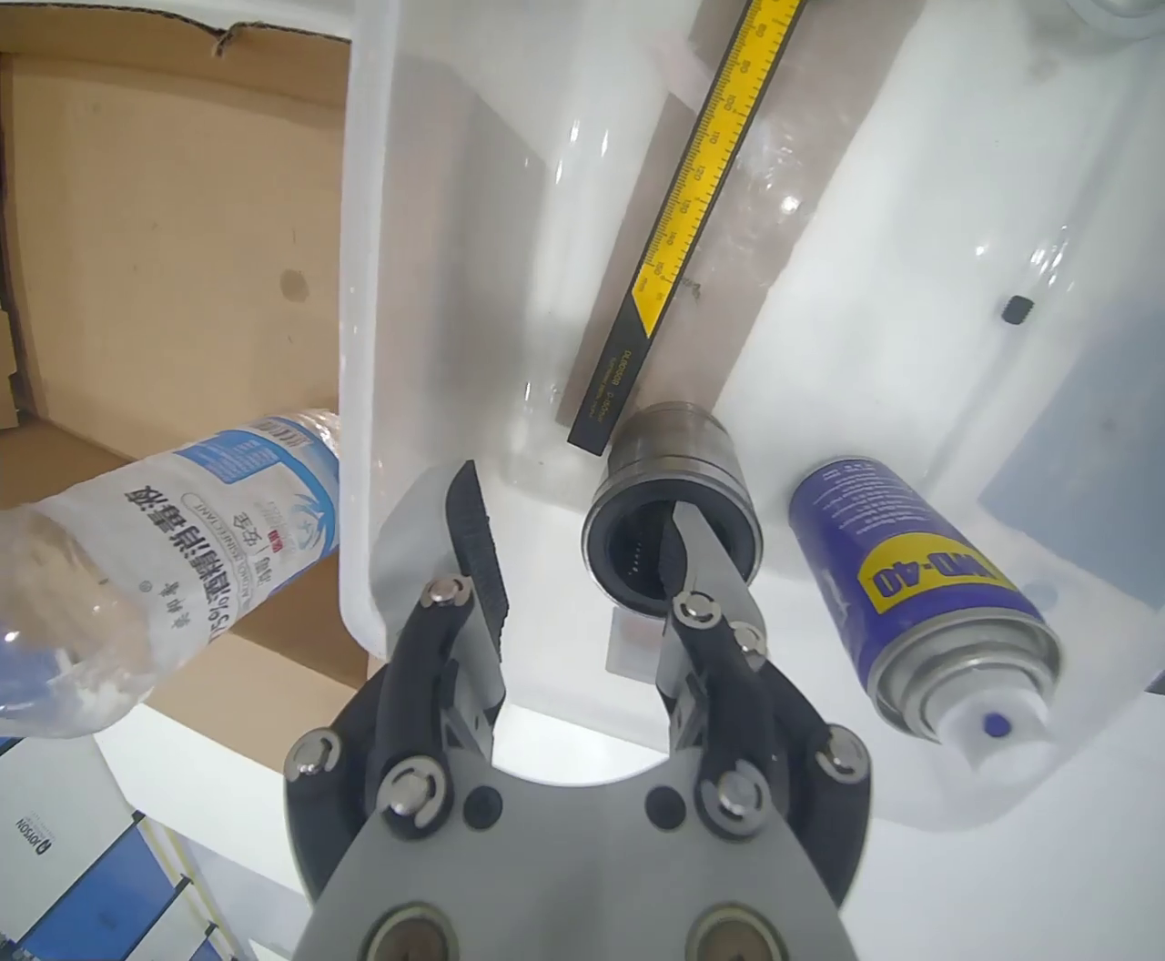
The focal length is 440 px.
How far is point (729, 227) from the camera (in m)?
0.146
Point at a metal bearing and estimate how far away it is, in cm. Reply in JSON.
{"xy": [673, 446], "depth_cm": 13.5}
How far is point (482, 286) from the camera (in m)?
0.127
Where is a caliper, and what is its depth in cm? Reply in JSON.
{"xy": [705, 163], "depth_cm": 13.3}
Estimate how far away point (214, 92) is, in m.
0.155
